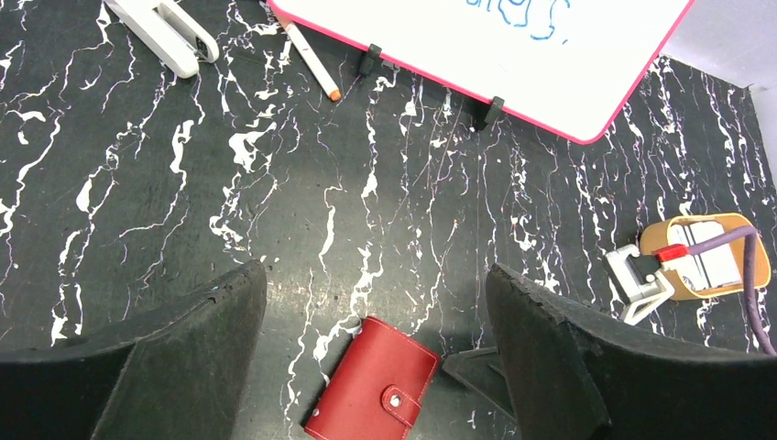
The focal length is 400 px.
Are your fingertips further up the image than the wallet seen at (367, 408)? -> Yes.
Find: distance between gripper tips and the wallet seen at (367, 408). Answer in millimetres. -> Something like 214 millimetres.
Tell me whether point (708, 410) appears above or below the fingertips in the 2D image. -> In the 2D image, point (708, 410) is below the fingertips.
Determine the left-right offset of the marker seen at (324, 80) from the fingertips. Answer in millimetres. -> Looks like 56 millimetres to the left.
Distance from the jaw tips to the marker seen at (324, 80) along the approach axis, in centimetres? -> 29.2 centimetres ahead.
